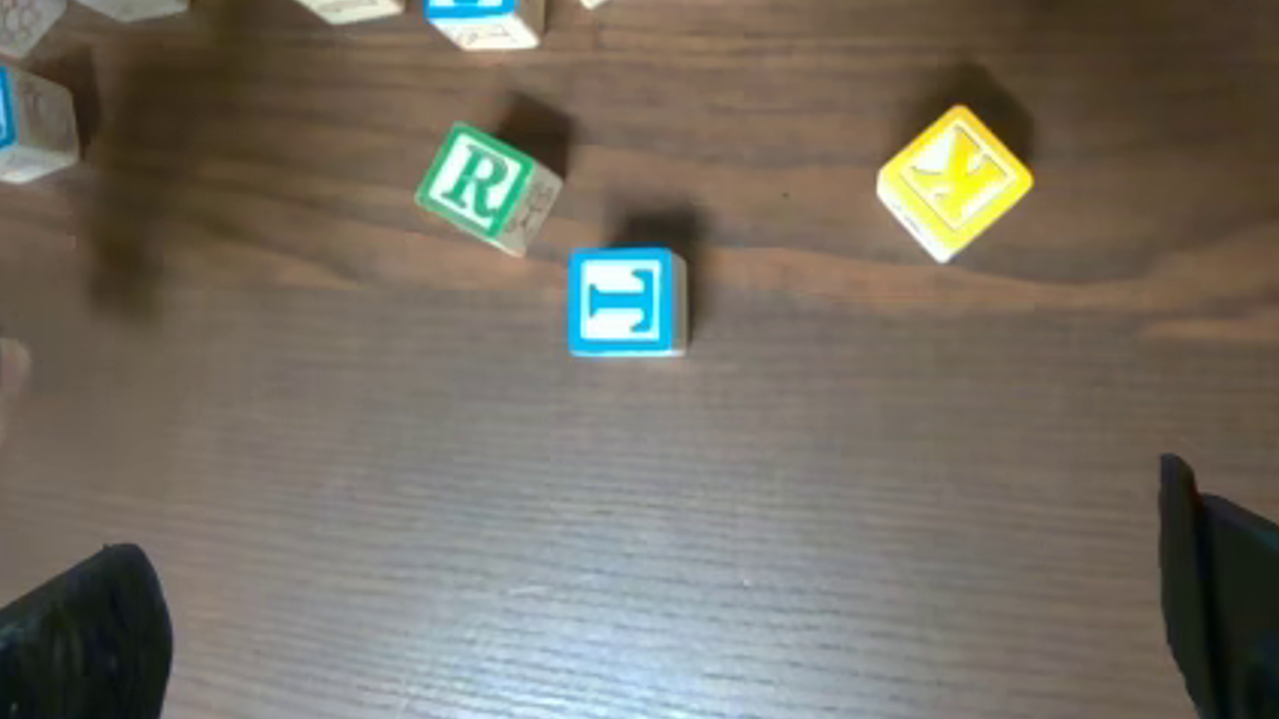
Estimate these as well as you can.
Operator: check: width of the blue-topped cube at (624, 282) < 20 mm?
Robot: No
